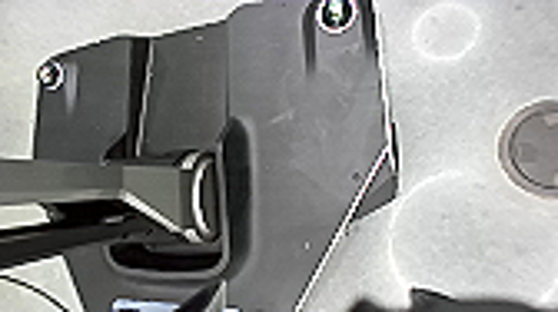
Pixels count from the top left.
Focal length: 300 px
In this image, the depth of the point at <107, 97> is roughly 21.2in.
The camera is separated from the point at <104, 54> by 21.9in.
Looking at the point at <131, 38> and the point at <310, 184>, what sits nearer the lens is the point at <310, 184>.
The point at <277, 38> is at a depth of 17.7in.
